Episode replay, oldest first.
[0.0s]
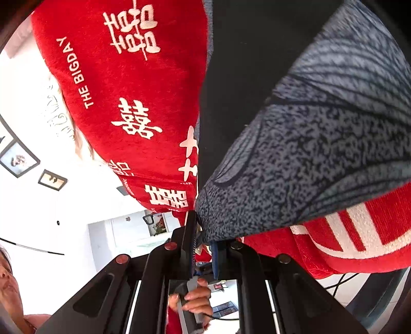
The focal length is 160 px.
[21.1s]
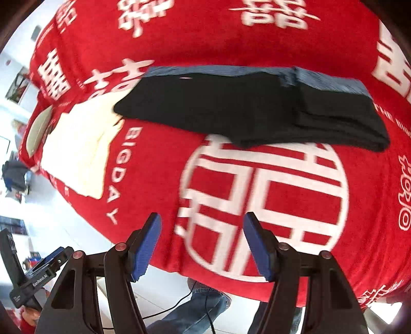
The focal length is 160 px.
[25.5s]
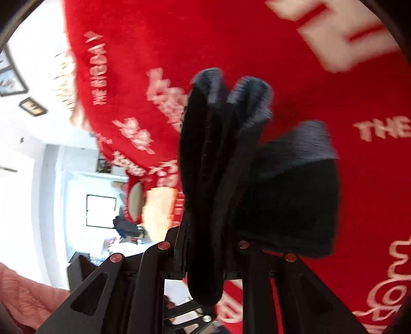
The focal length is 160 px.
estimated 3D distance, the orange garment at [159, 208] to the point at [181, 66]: 68.8 centimetres
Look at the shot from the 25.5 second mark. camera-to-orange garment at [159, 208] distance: 77.0 centimetres
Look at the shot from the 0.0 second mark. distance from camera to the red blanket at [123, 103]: 44.8 centimetres
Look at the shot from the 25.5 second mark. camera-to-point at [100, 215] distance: 380.3 centimetres
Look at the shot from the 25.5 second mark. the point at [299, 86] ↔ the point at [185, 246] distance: 22.1 centimetres
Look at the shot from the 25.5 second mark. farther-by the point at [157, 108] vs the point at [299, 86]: 19.4 centimetres
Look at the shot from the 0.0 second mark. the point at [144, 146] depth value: 65.7 centimetres
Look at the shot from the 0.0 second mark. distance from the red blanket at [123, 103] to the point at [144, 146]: 23.9 centimetres
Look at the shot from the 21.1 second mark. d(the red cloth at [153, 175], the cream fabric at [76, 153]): 28.4 centimetres
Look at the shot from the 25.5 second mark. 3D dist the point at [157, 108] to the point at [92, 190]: 458.8 centimetres
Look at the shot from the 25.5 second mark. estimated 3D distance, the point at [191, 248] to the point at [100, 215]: 490.3 centimetres
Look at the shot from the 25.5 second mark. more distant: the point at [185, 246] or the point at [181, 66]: the point at [181, 66]
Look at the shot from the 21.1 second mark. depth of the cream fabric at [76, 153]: 33.6 centimetres
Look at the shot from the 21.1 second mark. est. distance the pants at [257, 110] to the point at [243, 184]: 12.2 centimetres
